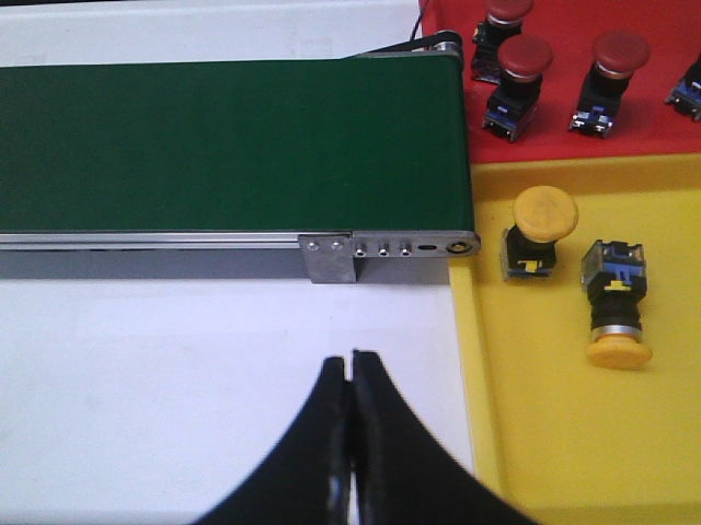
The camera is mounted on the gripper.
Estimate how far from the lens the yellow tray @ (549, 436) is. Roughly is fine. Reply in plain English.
Maybe 0.34 m.
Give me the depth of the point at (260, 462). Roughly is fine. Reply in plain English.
About 0.35 m.
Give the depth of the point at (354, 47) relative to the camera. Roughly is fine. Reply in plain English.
Maybe 0.52 m.
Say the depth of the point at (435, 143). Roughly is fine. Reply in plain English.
Close to 0.37 m.
